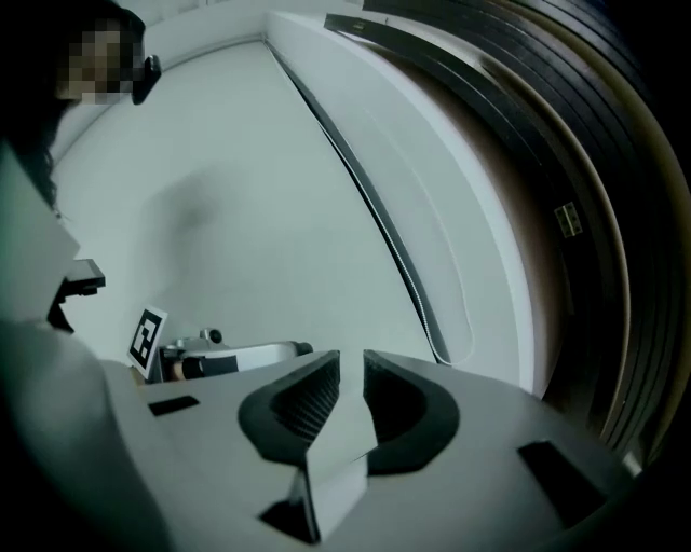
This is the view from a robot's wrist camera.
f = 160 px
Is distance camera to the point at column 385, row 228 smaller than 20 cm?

No

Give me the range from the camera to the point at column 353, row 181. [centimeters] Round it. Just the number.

44

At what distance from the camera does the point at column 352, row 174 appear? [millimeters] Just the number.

438

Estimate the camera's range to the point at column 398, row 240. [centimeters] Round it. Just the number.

43

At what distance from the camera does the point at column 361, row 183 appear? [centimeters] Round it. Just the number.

44

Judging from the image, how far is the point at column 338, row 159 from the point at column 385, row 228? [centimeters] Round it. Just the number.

26

